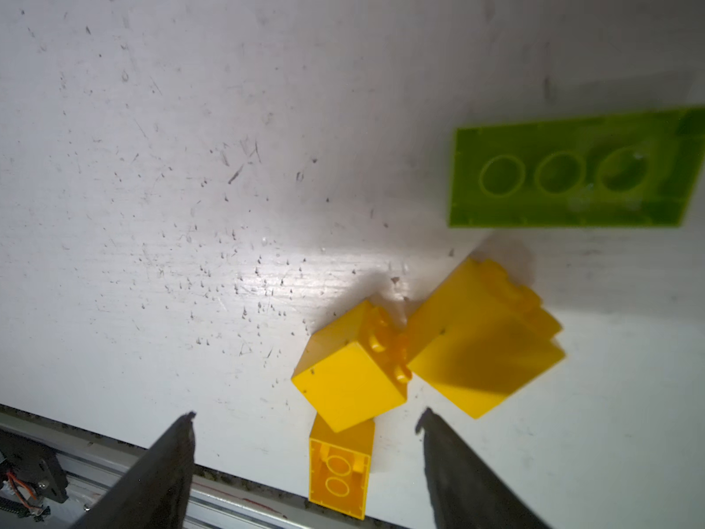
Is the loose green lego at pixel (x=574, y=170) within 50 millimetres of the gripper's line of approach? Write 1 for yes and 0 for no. 0
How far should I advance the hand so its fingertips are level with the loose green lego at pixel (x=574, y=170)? 1.3 inches.
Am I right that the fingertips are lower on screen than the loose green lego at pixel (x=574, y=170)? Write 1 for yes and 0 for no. 1.
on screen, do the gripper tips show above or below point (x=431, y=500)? Above.
